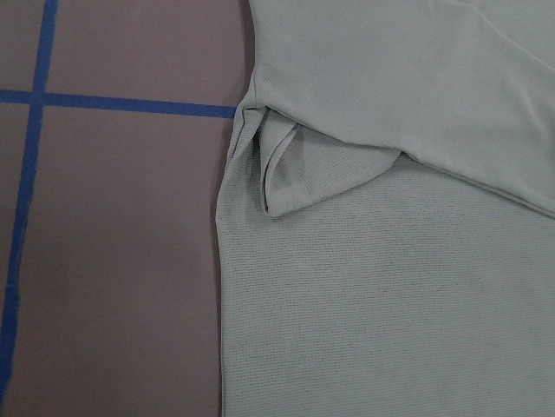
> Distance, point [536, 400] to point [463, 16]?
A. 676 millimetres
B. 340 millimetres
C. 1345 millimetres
B
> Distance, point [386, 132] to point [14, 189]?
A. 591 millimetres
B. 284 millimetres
B
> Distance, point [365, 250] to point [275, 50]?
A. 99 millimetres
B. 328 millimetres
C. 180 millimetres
C
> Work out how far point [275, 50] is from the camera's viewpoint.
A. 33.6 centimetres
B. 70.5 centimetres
A
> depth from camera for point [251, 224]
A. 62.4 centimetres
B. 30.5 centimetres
B
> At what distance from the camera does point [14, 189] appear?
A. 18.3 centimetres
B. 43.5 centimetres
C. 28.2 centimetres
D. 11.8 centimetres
C
